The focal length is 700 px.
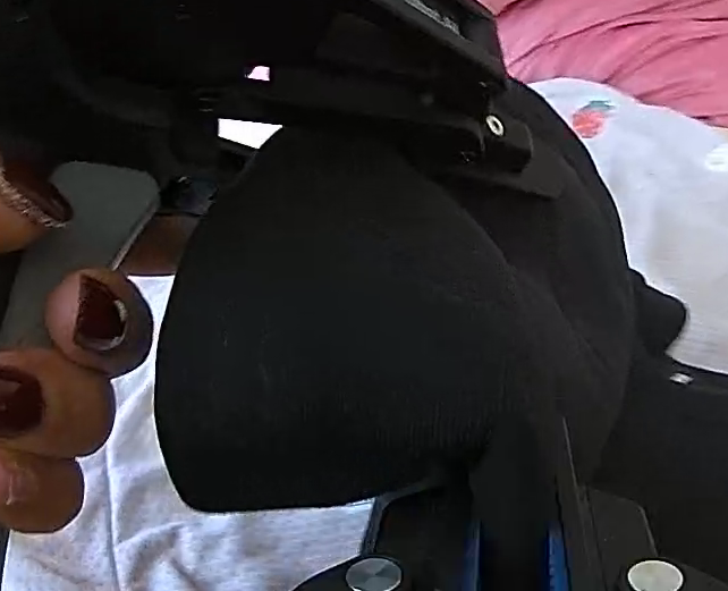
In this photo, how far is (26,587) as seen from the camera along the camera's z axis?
0.713ft

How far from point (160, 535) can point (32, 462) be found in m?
0.16

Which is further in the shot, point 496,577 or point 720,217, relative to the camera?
point 720,217

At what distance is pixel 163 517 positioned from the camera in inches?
10.08

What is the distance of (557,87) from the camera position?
73.9 centimetres

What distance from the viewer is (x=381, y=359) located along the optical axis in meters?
0.10

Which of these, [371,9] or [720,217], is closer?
[371,9]

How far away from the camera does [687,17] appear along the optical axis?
86.5 cm

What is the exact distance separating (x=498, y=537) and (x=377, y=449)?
0.02 m

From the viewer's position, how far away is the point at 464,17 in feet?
0.39

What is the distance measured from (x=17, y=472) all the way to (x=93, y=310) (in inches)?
1.14

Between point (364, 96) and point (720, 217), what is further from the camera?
point (720, 217)

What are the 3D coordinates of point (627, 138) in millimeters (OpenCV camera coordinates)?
(245, -149, 610)

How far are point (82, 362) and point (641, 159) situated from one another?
0.56 m

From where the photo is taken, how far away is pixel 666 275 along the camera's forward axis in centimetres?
37.6

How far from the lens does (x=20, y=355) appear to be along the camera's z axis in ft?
0.33

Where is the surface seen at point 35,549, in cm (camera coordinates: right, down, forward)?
(-13.1, 9.6, 23.6)

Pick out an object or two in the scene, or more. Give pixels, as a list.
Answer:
- bunched cloth [349,340]
